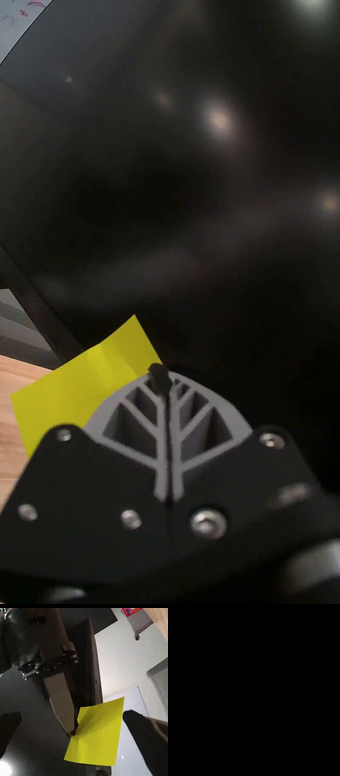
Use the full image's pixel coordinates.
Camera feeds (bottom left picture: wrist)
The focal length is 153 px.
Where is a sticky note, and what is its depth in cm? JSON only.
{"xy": [97, 735], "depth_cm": 16.9}
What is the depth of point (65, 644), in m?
0.184
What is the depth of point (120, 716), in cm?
16.3
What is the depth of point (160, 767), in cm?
6.7
